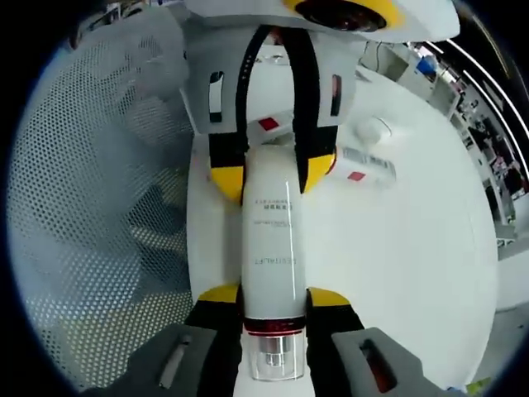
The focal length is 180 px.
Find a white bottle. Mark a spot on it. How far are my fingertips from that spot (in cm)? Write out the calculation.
Where the fingertips would meet: pixel (290, 278), depth ~ 12.8 cm
White bottle: pixel (274, 289), depth ~ 8.9 cm
Forward = object depth - fingertip depth = 8.9 - 12.8 = -3.9 cm
Right of the fingertips ~ -1.2 cm
Down from the fingertips ~ -1.0 cm
Total distance = sqrt(forward**2 + right**2 + down**2) = sqrt((-3.9)**2 + (-1.2)**2 + (-1.0)**2) = 4.2 cm
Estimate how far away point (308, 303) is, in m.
0.09
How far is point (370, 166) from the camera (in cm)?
15.1
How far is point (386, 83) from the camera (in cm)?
35.4
